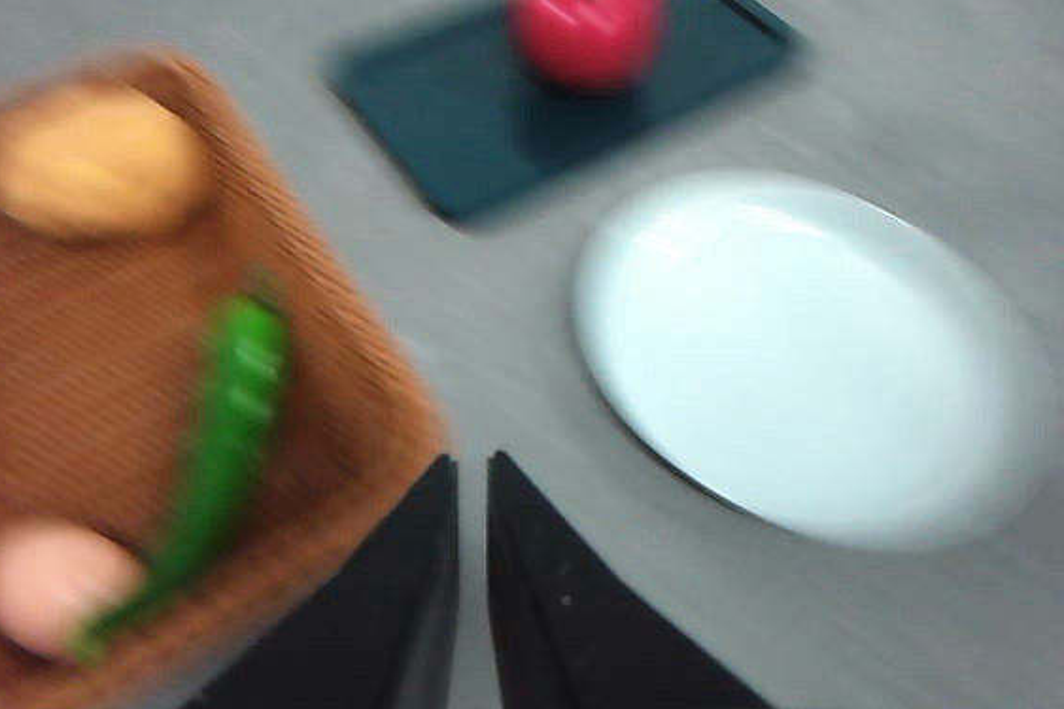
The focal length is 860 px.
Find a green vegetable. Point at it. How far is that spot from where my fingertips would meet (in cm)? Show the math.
Where the fingertips would meet: pixel (480, 479), depth ~ 12.3 cm
Green vegetable: pixel (227, 428), depth ~ 34.4 cm
Ahead = object depth - fingertip depth = 34.4 - 12.3 = 22.1 cm
Right of the fingertips ~ -9.9 cm
Down from the fingertips ~ 3.2 cm
Straight-line distance = sqrt(ahead**2 + right**2 + down**2) = sqrt(22.1**2 + (-9.9)**2 + 3.2**2) = 24.4 cm
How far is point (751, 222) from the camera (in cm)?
44.5
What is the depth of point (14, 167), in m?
0.39
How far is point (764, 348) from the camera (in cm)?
39.8
